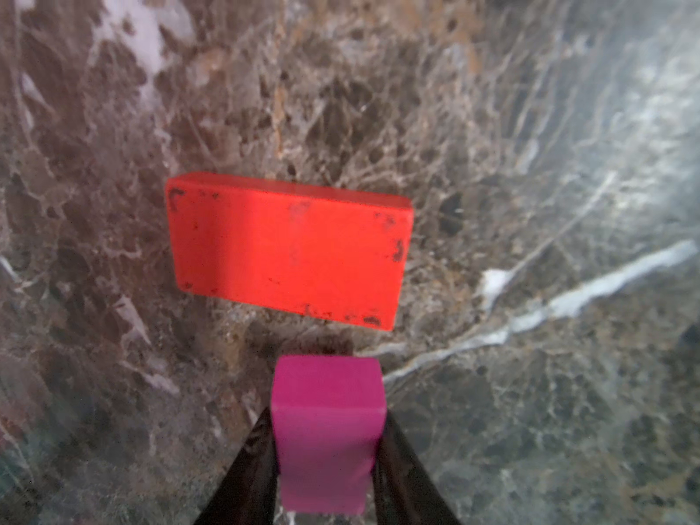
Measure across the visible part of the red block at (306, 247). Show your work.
Actual size ≈ 6.0 cm
Opposite edges: (169, 223), (404, 265)
Size in pixels = √((404 − 169)² + (265 − 223)²) = 239 px
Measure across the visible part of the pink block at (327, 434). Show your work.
Actual size ≈ 2.8 cm
Opposite edges: (274, 433), (379, 436)
Size in pixels = √((379 − 274)² + (436 − 433)²) = 105 px
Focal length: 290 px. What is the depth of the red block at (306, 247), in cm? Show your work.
Depth = focal length × actual size / size in pixels = 290 × 6.0 / 239 = 7.3 cm
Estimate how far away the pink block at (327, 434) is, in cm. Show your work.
Depth = focal length × actual size / size in pixels = 290 × 2.8 / 105 = 7.7 cm
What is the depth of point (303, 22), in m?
0.068
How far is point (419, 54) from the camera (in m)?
0.065
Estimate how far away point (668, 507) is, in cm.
9.2
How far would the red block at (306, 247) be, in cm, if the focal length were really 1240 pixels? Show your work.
Depth = focal length × actual size / size in pixels = 1240 × 6.0 / 239 = 31.1 cm
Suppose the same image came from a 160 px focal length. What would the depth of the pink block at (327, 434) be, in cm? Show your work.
Depth = focal length × actual size / size in pixels = 160 × 2.8 / 105 = 4.3 cm
